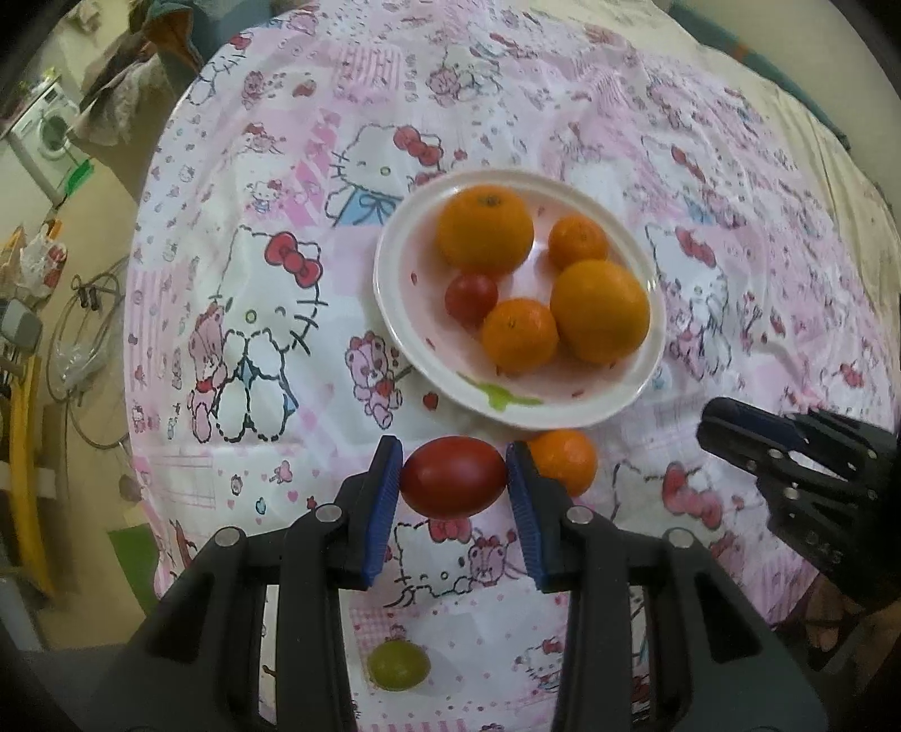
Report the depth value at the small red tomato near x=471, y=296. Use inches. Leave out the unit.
7.8
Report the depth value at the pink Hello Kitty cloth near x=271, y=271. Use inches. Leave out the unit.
7.2
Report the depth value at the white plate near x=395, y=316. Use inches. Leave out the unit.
7.4
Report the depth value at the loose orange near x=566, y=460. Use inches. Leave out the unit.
6.3
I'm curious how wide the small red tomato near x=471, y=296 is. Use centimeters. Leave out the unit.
2.9
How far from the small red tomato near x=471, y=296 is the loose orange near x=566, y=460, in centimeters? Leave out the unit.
10.5
